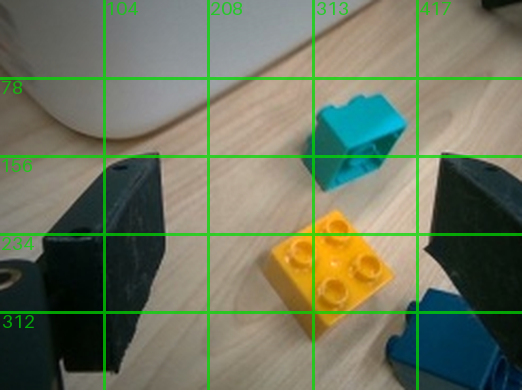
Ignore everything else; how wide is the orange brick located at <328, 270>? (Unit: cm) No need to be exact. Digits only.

3

